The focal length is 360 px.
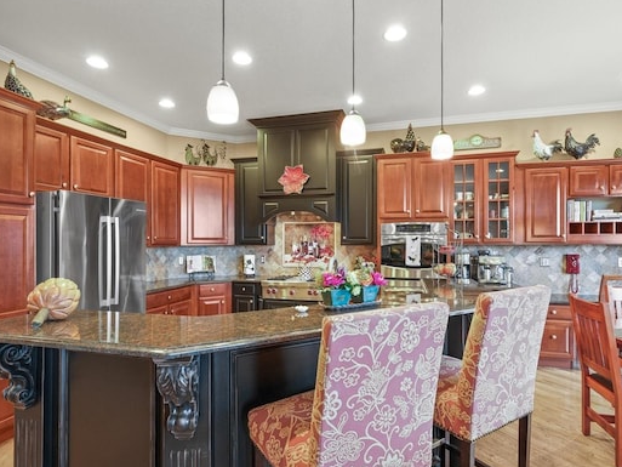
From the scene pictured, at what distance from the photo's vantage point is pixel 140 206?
3.61 meters

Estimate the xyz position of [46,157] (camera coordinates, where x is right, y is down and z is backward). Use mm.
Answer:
(-2163, -626, -2991)

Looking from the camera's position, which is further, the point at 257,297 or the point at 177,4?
the point at 257,297

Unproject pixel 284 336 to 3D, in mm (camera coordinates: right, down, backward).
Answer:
(-103, 401, -1416)

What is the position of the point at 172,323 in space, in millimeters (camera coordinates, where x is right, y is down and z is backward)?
(-614, 399, -1621)

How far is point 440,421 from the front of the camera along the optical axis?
1648 mm

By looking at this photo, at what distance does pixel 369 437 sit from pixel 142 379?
926 millimetres

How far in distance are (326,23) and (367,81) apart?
1046mm

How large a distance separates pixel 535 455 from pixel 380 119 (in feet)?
12.2

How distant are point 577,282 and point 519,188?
1.31m

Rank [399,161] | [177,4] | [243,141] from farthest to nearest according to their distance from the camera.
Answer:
[243,141]
[399,161]
[177,4]

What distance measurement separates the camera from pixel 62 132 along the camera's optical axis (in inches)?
123

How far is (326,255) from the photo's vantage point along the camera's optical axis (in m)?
4.93

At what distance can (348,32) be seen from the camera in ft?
8.78

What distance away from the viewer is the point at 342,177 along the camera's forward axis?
14.9 ft

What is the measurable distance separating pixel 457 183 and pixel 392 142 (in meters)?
0.92

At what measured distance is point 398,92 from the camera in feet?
12.4

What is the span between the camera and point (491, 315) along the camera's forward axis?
4.91 feet

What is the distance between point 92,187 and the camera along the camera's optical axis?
343cm

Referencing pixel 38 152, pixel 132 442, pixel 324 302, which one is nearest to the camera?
pixel 132 442

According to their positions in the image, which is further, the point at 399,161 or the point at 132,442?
the point at 399,161

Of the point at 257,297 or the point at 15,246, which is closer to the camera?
the point at 15,246

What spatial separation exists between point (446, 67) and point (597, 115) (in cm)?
228
